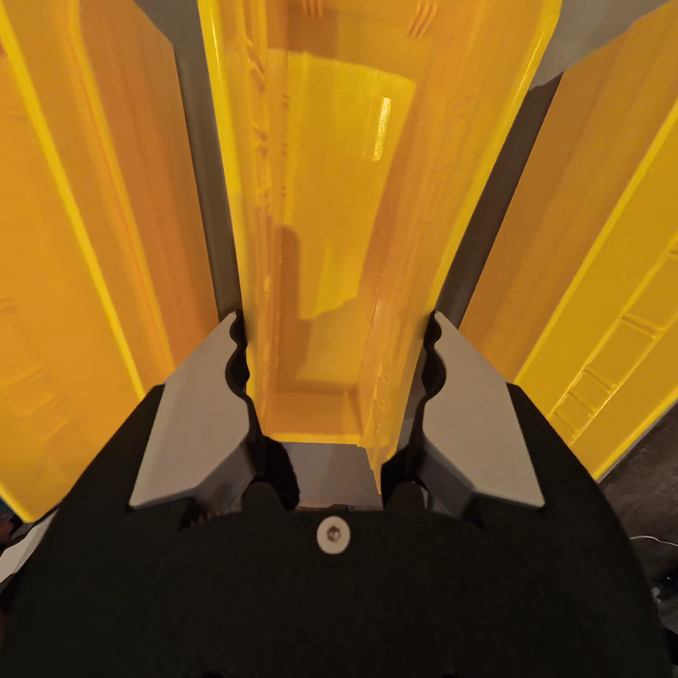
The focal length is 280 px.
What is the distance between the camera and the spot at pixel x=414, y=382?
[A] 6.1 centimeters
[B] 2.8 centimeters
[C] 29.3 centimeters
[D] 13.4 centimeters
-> C
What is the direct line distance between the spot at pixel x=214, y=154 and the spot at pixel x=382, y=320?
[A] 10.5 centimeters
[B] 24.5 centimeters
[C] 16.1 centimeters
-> C
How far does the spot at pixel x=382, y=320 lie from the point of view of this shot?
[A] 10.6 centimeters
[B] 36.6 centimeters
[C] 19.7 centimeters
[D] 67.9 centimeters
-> C
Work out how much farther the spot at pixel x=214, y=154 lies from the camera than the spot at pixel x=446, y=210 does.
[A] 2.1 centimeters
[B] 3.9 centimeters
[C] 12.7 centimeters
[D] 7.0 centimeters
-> D
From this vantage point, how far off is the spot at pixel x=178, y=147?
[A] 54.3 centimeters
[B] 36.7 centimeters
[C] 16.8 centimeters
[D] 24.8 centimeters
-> C
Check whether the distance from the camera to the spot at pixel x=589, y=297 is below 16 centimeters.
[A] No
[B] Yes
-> A
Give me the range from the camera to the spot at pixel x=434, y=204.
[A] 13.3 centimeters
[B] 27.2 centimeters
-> A
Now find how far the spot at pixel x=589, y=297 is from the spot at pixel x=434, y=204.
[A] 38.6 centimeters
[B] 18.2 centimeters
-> B
